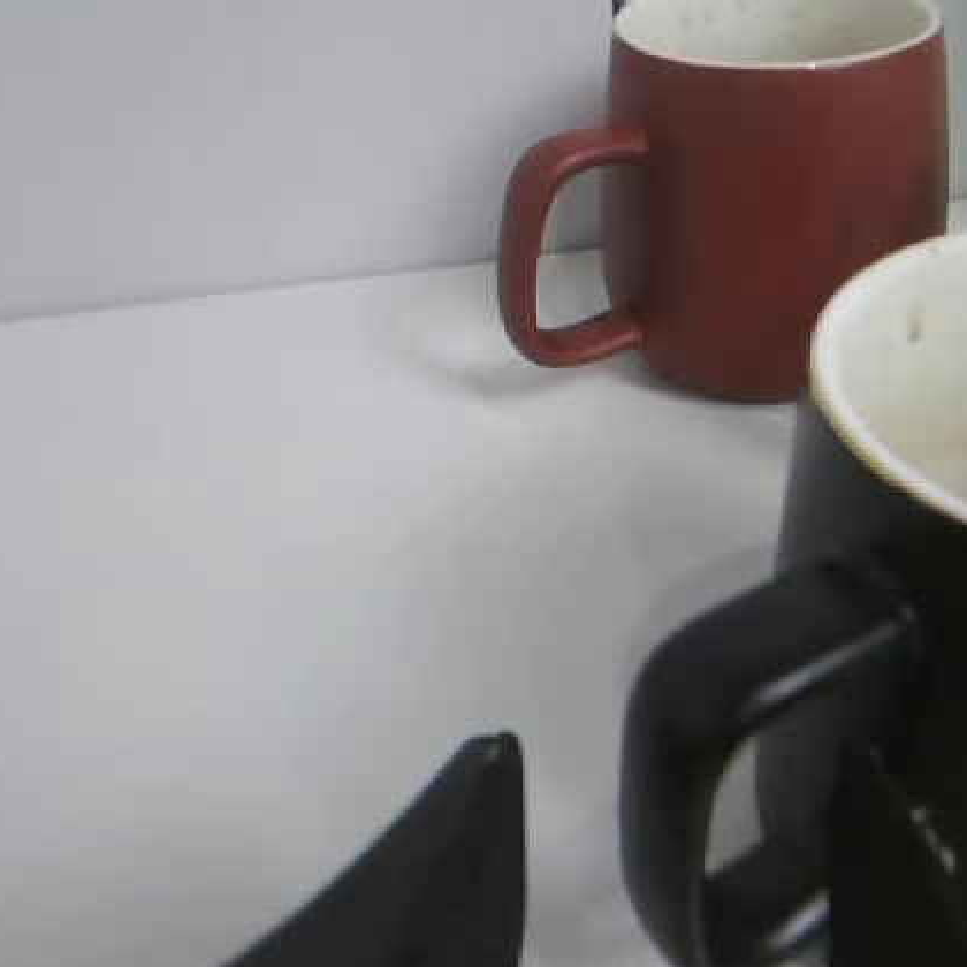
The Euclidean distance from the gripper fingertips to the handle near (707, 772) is 6 mm.
